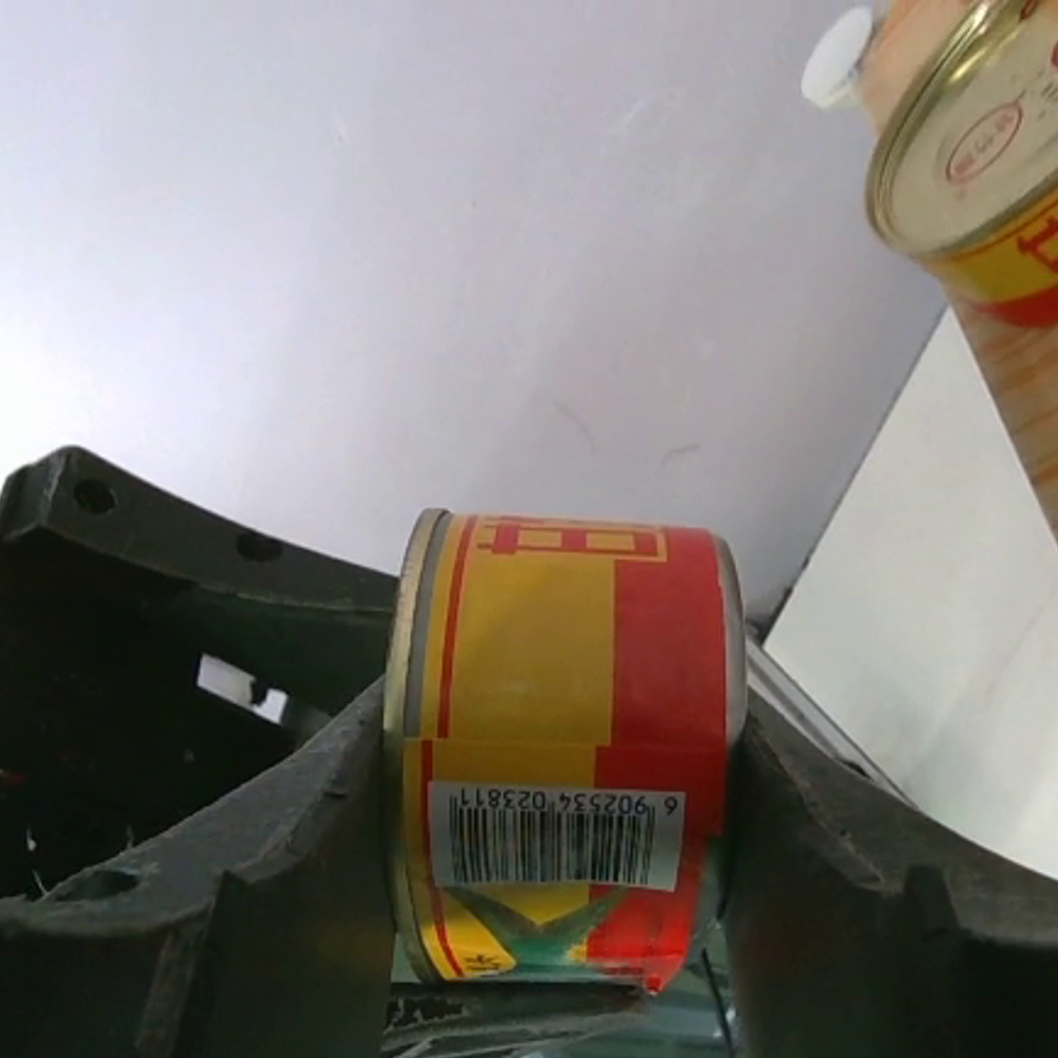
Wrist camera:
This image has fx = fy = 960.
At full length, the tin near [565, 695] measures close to 6.4 cm.
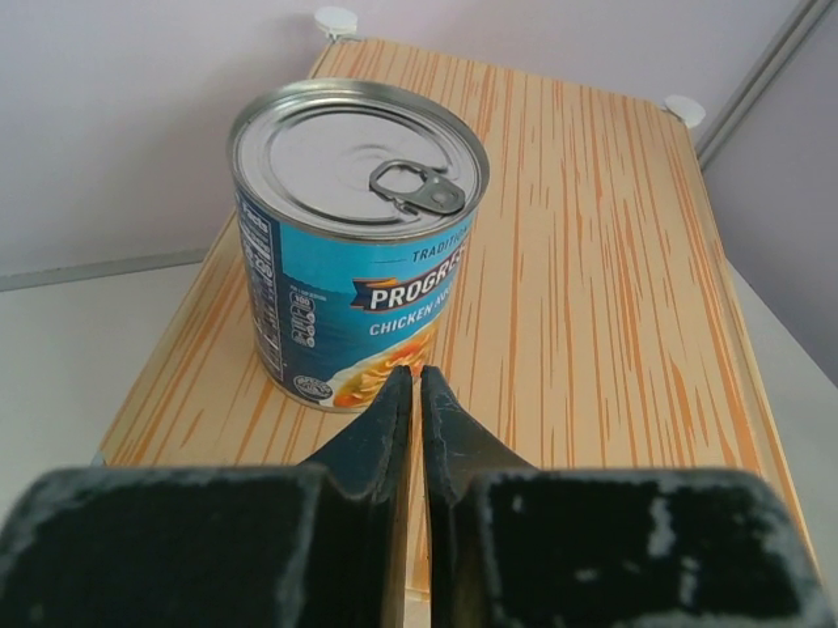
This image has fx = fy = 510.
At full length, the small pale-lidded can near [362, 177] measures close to 12.7 cm.
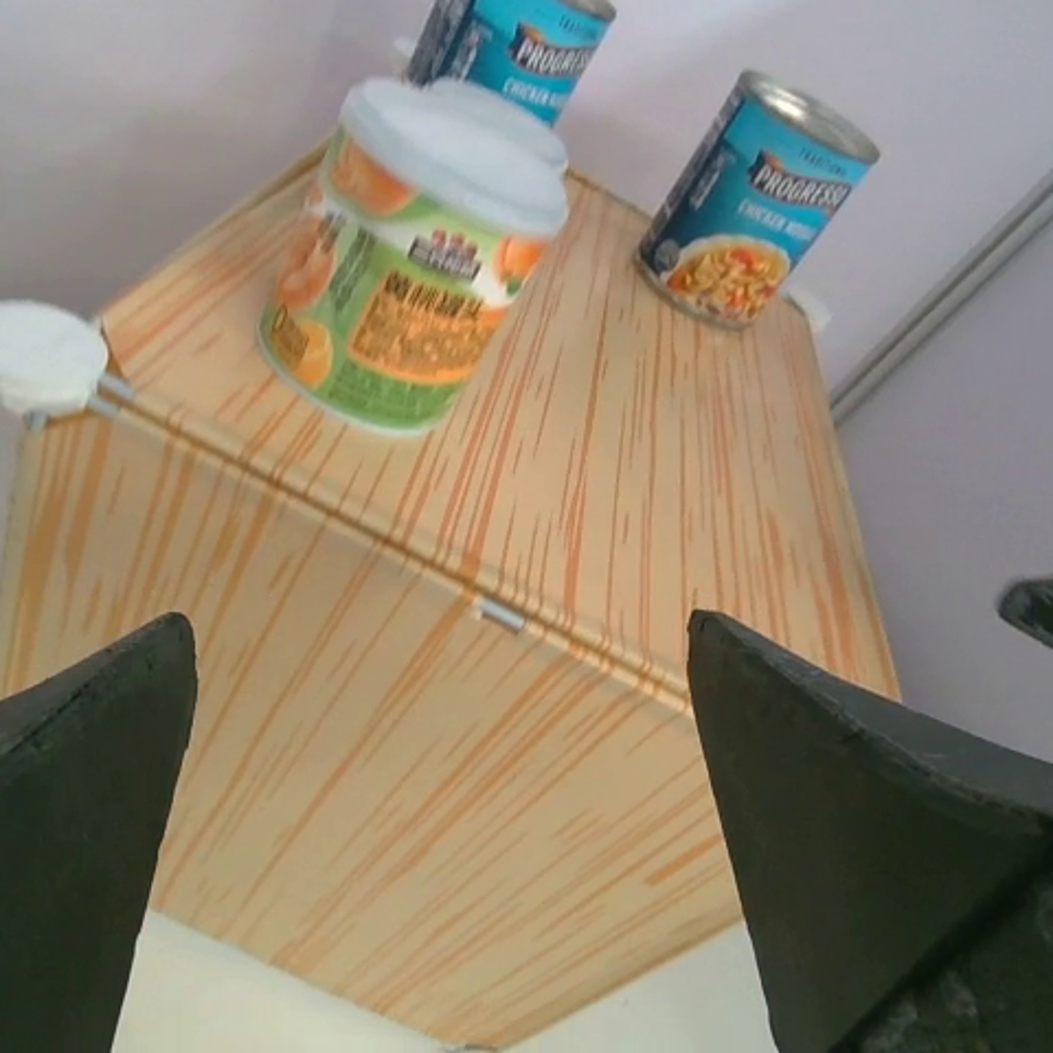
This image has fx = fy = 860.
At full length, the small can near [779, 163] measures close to 12.6 cm.
